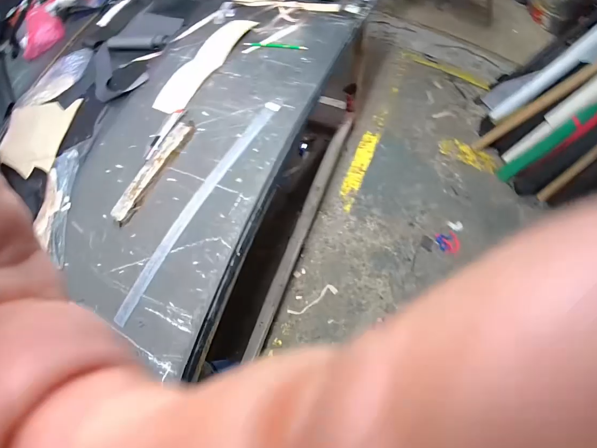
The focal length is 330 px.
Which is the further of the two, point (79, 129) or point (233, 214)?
point (79, 129)

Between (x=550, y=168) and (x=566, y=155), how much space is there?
0.125 meters

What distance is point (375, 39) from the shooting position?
1.925 metres

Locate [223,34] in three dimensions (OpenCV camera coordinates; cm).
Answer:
(-22.1, -53.7, 81.2)

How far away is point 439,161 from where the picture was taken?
1.622 m

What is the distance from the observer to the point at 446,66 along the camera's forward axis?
5.842 ft

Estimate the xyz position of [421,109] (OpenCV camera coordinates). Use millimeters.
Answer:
(706, -679, 1756)

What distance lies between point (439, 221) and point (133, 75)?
4.812 ft

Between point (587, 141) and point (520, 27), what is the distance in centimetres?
110.8

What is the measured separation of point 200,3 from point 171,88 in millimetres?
427

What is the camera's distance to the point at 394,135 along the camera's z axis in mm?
1683

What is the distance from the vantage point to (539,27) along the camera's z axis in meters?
1.567

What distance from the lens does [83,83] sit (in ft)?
2.839

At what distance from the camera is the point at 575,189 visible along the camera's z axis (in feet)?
4.165

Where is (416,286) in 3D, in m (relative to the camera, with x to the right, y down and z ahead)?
(0.538, 0.286, 1.423)

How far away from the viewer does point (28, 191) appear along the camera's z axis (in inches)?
26.62

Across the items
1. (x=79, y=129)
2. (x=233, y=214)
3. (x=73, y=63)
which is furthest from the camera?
(x=73, y=63)

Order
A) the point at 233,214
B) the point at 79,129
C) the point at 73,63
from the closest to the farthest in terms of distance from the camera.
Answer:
the point at 233,214, the point at 79,129, the point at 73,63

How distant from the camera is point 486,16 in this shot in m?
1.627

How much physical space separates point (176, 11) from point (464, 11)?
185.6 cm

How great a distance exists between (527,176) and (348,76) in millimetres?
1101
